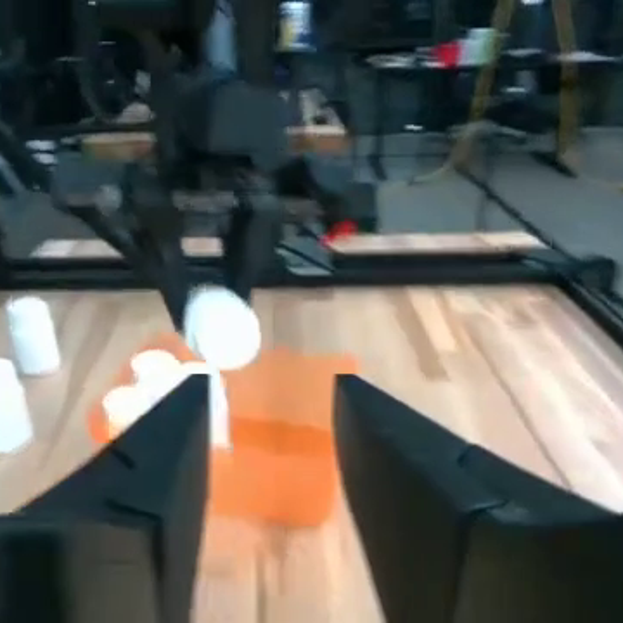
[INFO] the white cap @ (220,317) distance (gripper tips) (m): 0.201
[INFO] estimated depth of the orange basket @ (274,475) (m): 0.364
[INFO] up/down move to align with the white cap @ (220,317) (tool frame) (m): down 0.058
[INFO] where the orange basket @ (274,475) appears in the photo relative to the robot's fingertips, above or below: below
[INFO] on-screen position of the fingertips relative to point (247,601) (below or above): above
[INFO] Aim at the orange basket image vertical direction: down
